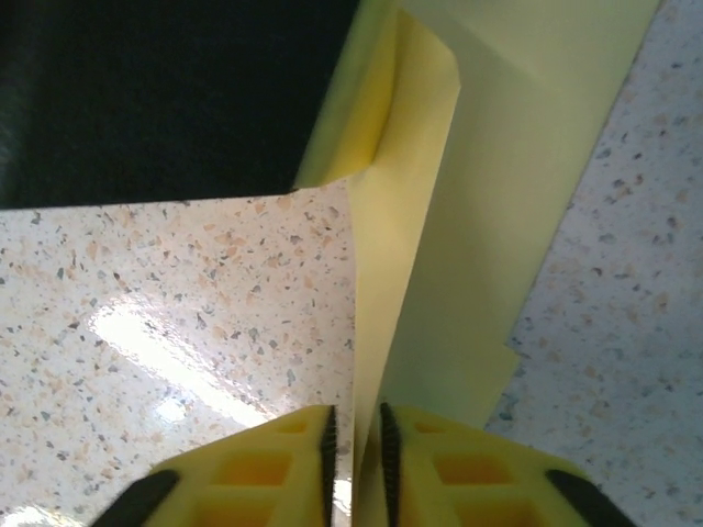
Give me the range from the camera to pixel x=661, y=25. 10.1 centimetres from the camera.
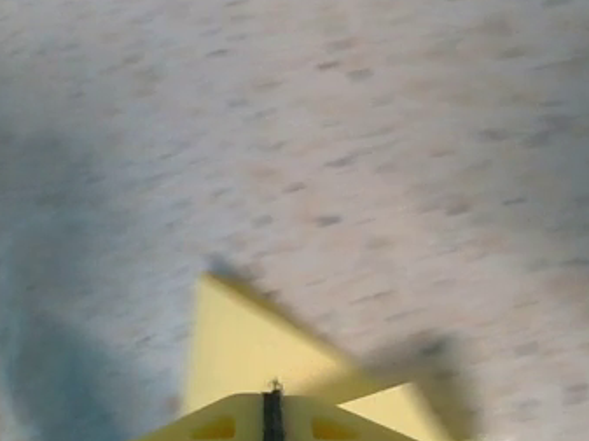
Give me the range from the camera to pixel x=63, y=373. 24.7 centimetres from the camera.
